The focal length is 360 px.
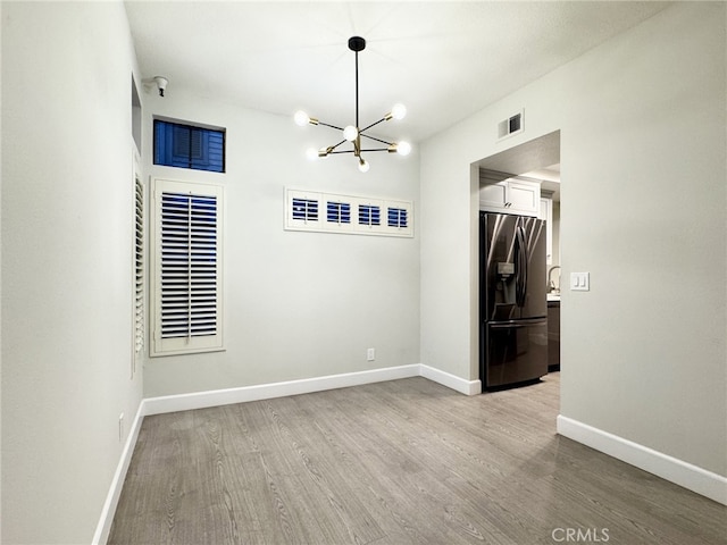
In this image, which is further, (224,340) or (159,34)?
(224,340)

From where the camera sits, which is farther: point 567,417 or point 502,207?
point 502,207

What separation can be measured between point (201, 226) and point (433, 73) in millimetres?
2364

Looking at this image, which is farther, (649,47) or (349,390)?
(349,390)

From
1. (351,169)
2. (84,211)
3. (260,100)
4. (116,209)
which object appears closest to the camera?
(84,211)

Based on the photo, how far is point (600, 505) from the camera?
1896mm

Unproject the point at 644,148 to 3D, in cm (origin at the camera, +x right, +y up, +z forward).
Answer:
(176, 78, 228)

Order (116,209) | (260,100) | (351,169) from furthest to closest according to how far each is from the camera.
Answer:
(351,169)
(260,100)
(116,209)

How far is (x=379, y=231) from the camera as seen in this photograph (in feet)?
13.6

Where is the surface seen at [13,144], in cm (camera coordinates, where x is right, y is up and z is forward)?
(-81, 30, 84)

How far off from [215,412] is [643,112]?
3.88m

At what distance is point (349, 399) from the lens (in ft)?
11.7

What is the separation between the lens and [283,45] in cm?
256

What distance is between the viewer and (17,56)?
872 mm

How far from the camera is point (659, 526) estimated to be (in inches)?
68.7

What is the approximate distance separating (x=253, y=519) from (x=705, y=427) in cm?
246

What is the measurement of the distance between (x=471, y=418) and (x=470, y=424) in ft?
0.41

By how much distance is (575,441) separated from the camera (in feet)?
8.69

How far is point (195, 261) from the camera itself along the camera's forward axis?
3246 mm

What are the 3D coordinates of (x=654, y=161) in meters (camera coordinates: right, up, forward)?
(1.78, 0.68, 2.23)

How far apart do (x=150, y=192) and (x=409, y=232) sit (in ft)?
8.78

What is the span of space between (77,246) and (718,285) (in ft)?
9.91

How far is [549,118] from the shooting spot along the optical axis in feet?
9.48
